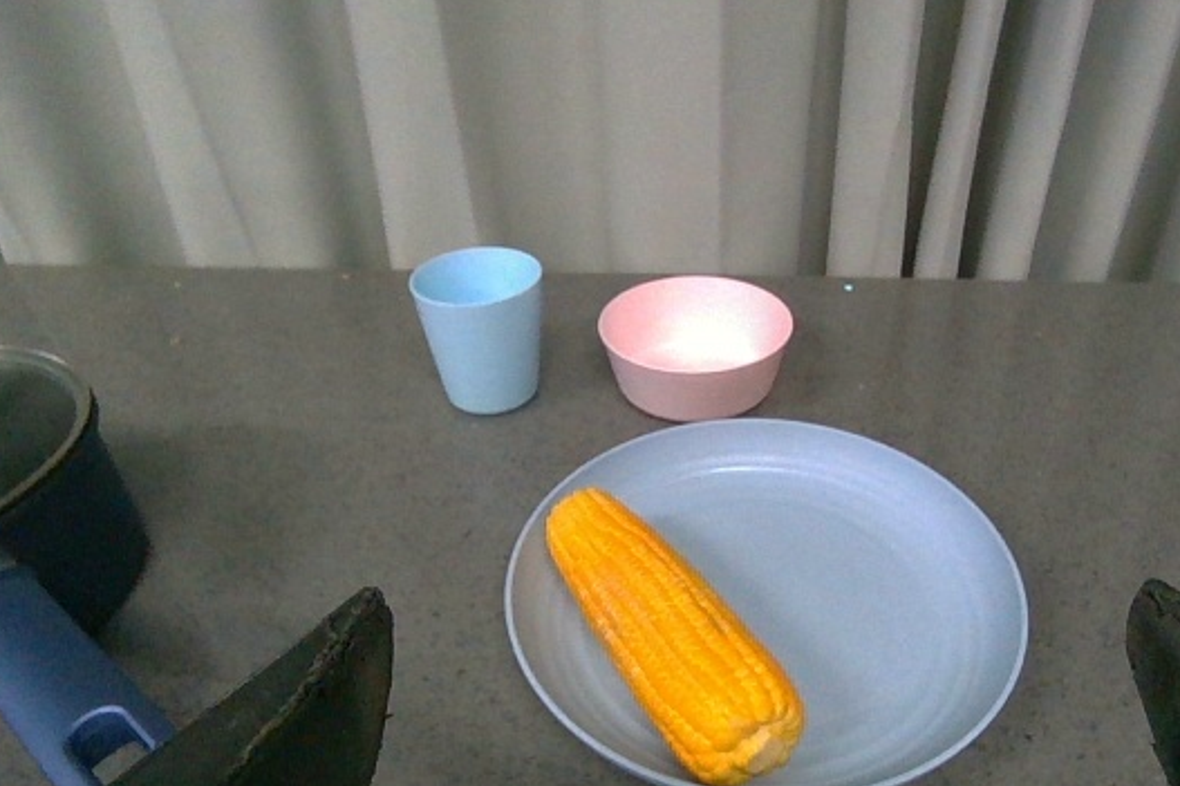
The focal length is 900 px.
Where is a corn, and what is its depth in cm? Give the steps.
Position in the image: (672, 632)
Edges: (619, 669), (722, 598)
Apparent span = √((722 - 619)² + (669 - 598)²) = 125 px
Actual span ≈ 4.9 cm
Depth = focal length · actual span / apparent span = 900 · 4.9 / 125 = 35.3 cm
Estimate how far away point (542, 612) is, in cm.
38.4
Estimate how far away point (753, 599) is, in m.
0.411
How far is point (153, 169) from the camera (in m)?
0.702
